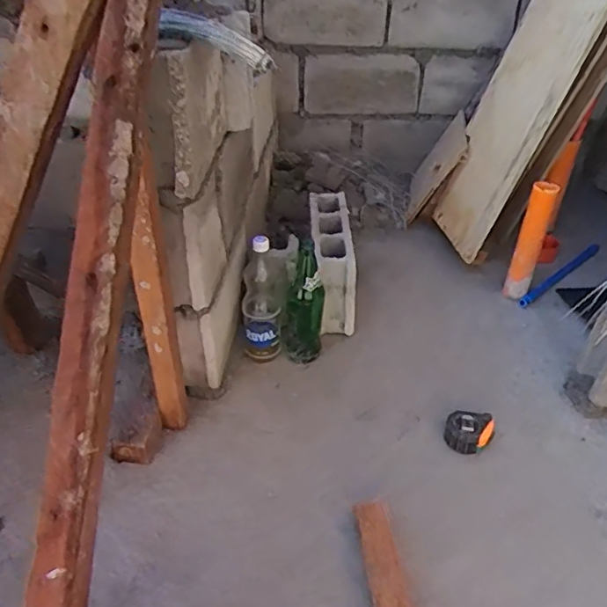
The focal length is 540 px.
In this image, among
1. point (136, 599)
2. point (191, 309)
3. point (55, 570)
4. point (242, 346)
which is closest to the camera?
point (55, 570)

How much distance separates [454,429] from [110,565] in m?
0.632

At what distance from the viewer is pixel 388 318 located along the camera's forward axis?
1.379 metres

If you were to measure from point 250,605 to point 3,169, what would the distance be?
724mm

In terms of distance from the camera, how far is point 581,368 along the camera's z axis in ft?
3.677

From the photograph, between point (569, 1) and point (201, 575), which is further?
point (569, 1)

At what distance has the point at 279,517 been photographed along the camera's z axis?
2.924 ft

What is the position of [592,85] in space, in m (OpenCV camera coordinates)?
(0.763, -0.575, 1.433)

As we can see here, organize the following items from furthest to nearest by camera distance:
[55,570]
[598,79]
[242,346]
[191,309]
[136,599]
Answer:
[598,79] → [242,346] → [191,309] → [136,599] → [55,570]

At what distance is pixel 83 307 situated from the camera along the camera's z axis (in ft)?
1.956

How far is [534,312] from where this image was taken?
1393mm

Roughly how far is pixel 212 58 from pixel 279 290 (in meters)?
0.500

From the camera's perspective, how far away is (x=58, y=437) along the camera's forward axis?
57.0 centimetres

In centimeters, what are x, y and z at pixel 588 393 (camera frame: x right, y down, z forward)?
(58.4, 18.4, 111.1)

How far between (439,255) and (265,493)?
0.939 metres

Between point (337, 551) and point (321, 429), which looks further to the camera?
point (321, 429)

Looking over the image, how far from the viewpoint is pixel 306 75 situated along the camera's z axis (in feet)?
6.606

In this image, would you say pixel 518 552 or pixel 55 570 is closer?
pixel 55 570

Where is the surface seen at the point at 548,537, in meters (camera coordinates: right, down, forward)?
(0.393, 0.375, 0.872)

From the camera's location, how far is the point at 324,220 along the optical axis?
1.412 meters

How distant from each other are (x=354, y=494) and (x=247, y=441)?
9.34 inches

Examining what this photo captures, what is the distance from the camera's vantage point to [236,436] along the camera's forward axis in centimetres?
105.2

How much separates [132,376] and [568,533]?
2.911 ft
